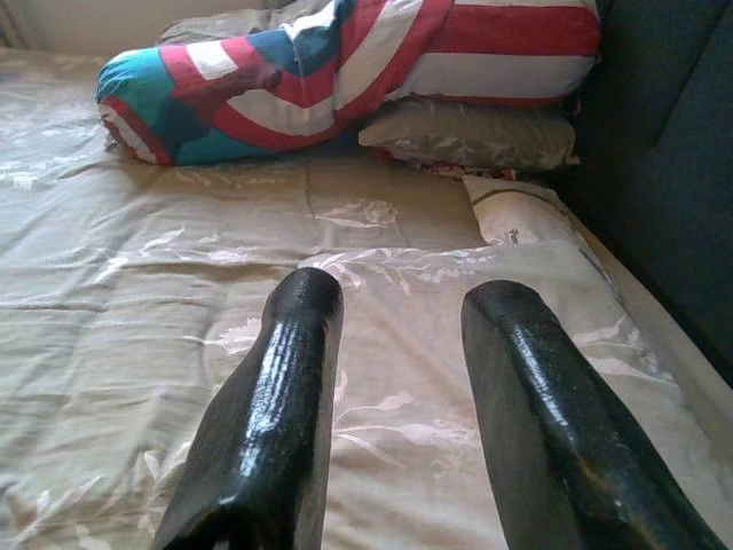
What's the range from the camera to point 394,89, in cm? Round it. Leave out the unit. 78
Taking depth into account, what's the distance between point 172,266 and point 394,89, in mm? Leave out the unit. 460
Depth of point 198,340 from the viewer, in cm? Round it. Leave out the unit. 56
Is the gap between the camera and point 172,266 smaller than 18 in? No
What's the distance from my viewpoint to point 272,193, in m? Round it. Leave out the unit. 0.81
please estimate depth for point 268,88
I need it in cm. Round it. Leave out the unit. 78
